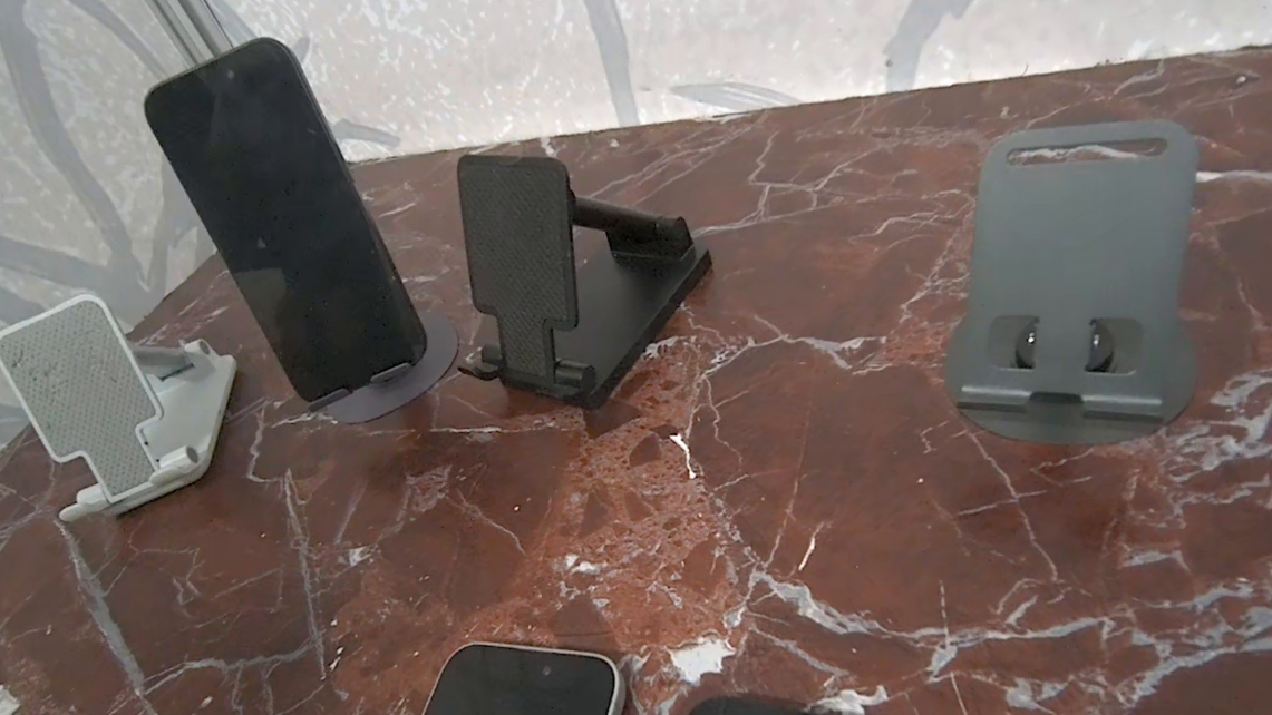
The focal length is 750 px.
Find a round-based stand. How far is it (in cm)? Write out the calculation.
Location: (423, 378)
Opposite edges: (348, 423), (454, 328)
Apparent size = √((454 − 348)² + (423 − 328)²) = 142 px
True size ≈ 7.7 cm
Depth = focal length × true size / apparent size = 750 × 7.7 / 142 = 40.7 cm
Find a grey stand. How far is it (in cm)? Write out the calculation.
Location: (1069, 354)
Opposite edges: (1070, 443), (1072, 127)
Apparent size = √((1072 − 1070)² + (443 − 127)²) = 316 px
True size ≈ 9.9 cm
Depth = focal length × true size / apparent size = 750 × 9.9 / 316 = 23.5 cm
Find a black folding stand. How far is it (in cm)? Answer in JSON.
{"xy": [639, 275], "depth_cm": 40.1}
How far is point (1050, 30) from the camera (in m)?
0.442
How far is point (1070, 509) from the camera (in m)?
0.247
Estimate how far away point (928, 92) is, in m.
0.447
